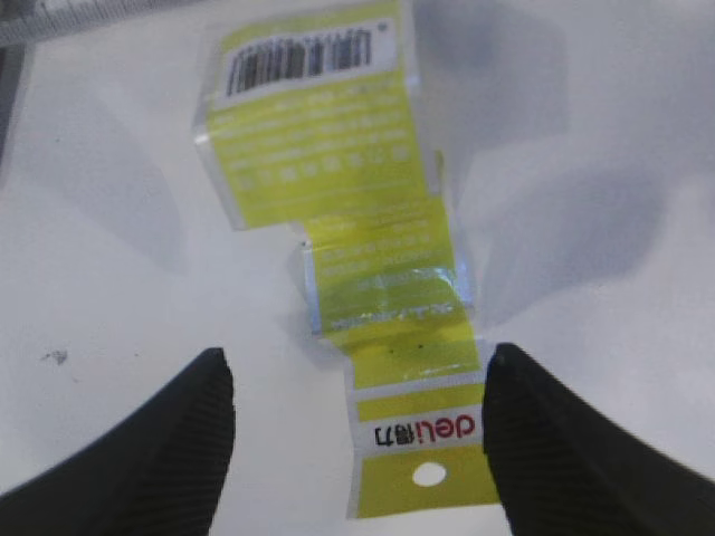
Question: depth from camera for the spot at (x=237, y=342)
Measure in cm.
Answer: 15.4

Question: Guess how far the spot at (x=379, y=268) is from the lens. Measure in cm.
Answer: 12.7

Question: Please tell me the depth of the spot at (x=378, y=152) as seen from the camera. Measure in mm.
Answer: 89

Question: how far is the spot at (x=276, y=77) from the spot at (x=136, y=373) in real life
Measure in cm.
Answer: 11.1

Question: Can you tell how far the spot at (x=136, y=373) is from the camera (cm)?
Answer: 16.4

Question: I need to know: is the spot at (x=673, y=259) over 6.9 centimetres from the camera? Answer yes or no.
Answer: Yes

